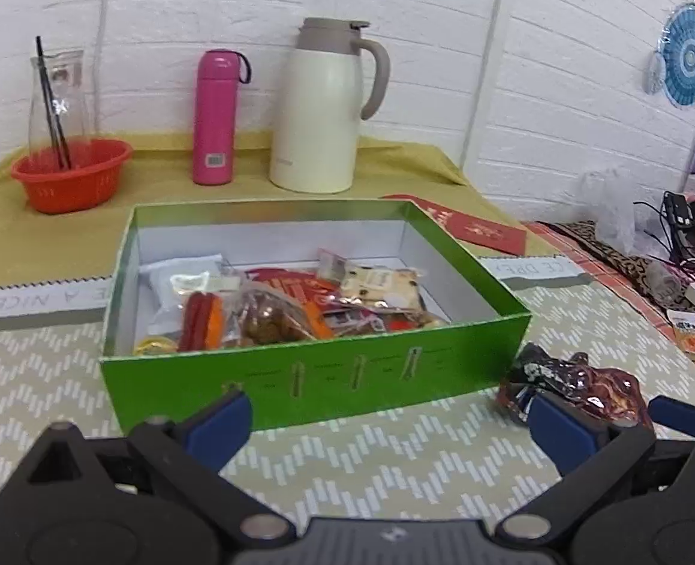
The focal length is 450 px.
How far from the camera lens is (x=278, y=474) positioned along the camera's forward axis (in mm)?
241

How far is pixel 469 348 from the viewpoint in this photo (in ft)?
0.943

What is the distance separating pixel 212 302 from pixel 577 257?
69.7 cm

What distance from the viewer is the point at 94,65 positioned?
548 mm

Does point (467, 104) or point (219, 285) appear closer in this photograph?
point (219, 285)

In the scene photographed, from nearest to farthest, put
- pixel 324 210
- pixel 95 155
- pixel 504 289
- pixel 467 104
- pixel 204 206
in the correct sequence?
pixel 504 289, pixel 204 206, pixel 324 210, pixel 95 155, pixel 467 104

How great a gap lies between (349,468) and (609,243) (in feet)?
2.695

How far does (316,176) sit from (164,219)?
30.1 centimetres

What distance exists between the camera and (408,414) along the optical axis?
0.294m

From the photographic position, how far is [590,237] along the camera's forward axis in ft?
2.871

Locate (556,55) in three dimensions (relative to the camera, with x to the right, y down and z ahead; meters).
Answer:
(0.413, -0.470, 0.756)

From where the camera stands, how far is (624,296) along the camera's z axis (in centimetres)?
64.5

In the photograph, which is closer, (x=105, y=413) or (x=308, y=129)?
(x=105, y=413)

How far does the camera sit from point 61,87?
1.476 feet

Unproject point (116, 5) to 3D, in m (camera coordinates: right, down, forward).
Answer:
(-0.361, -0.410, 0.510)

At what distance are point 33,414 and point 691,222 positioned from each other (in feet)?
4.333

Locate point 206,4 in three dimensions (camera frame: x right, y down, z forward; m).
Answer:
(-0.225, -0.417, 0.558)

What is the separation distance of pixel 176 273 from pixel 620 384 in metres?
0.391

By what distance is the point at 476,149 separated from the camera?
2.693 ft

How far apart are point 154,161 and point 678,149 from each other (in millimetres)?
1327

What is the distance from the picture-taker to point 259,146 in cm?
69.7

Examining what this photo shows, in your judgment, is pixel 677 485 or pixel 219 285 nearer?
pixel 677 485

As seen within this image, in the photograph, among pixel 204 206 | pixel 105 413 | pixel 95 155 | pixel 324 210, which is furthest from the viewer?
pixel 95 155
